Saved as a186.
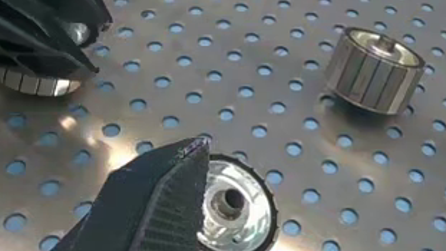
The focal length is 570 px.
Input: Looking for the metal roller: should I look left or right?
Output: right
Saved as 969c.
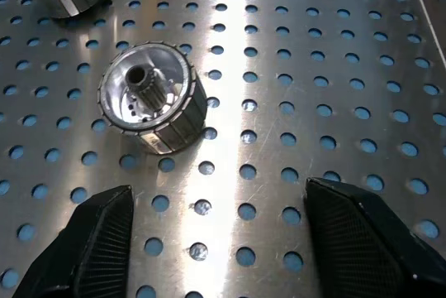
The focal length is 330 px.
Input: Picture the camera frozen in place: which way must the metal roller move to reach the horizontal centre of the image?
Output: right
